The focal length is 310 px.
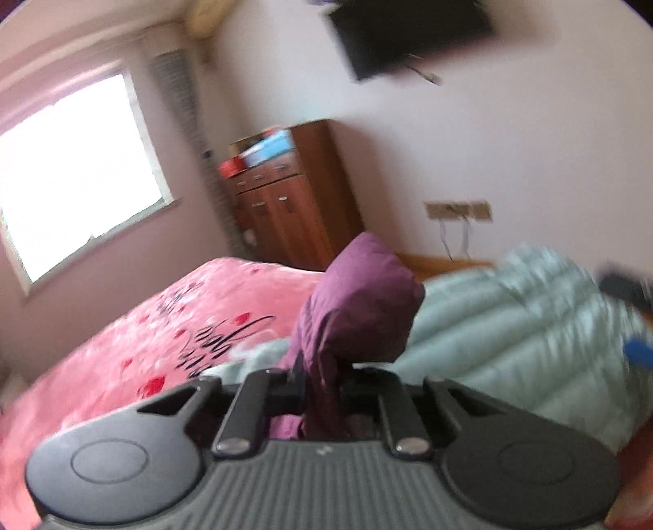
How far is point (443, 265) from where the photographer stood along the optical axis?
4.550 ft

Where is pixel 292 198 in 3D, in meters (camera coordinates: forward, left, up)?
(1.542, 0.164, 0.460)

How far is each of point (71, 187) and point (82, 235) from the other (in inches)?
14.44

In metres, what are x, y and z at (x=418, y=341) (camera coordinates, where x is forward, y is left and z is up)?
(0.213, -0.070, -0.041)

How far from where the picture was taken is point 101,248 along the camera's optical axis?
1637mm

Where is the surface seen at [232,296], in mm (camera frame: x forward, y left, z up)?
(798, 249, -27)

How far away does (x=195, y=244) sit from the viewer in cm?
204.3

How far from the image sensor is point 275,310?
24.61 inches

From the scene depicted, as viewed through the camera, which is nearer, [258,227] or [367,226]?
[367,226]

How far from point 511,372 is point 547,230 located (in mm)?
1076

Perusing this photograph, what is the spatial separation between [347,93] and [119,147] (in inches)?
64.93

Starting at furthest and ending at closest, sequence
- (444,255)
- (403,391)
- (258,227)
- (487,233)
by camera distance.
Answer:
(258,227), (444,255), (487,233), (403,391)

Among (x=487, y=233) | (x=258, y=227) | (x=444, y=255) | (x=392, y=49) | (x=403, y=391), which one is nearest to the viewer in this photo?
(x=403, y=391)

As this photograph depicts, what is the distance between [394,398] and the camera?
80 millimetres

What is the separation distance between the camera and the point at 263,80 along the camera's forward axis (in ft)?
5.20

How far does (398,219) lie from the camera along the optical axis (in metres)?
1.46

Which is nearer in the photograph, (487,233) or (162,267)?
(487,233)

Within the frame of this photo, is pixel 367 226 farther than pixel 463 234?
Yes

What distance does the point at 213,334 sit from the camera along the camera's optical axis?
0.64 meters

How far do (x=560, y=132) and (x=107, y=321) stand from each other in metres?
2.59

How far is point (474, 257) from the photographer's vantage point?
1.24 m

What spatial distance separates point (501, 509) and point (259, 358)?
0.885 feet

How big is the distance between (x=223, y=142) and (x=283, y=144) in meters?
0.94
